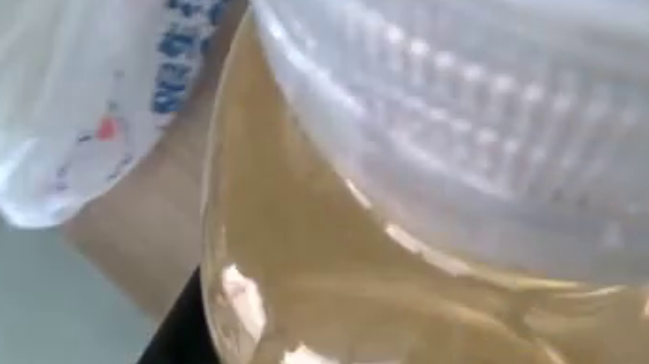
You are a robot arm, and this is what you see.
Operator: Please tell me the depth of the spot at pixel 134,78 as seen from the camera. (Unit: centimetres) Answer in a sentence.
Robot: The spot at pixel 134,78 is at a depth of 39.3 cm.
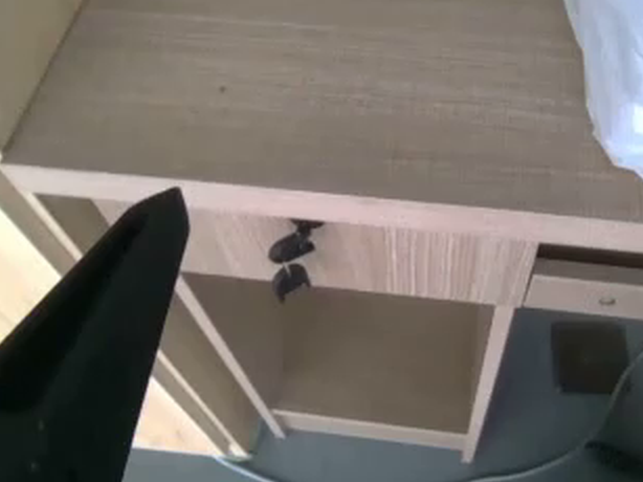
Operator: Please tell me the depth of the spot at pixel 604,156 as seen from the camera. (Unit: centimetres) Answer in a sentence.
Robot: The spot at pixel 604,156 is at a depth of 36.2 cm.
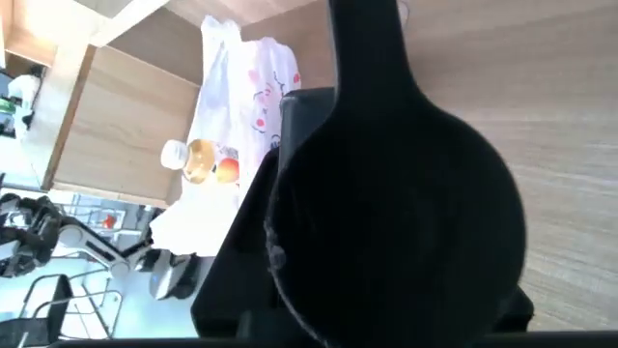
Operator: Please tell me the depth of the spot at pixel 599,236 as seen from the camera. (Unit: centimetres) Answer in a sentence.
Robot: The spot at pixel 599,236 is at a depth of 25.4 cm.
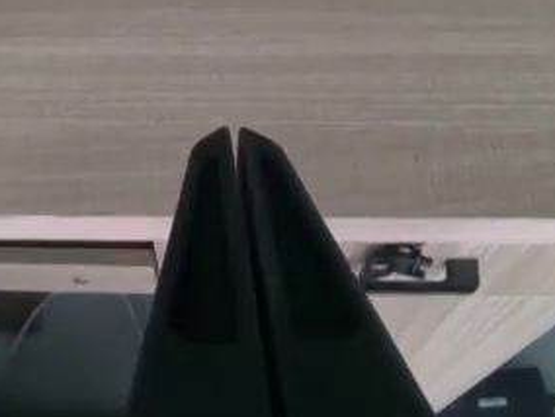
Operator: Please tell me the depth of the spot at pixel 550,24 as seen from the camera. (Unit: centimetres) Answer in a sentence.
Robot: The spot at pixel 550,24 is at a depth of 47.7 cm.
